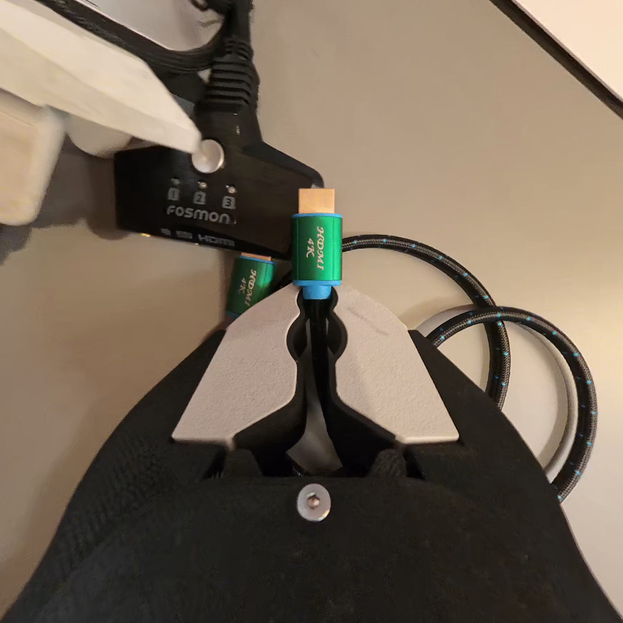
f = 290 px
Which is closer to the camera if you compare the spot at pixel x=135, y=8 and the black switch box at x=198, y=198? The black switch box at x=198, y=198
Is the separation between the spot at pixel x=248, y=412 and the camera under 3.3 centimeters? No
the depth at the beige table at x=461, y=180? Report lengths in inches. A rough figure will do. Approximately 6 inches
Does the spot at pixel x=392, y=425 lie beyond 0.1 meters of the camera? No
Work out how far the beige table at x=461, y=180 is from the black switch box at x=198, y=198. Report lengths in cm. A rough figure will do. Approximately 13 centimeters
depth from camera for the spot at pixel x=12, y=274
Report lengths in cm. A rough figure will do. Approximately 15 centimeters
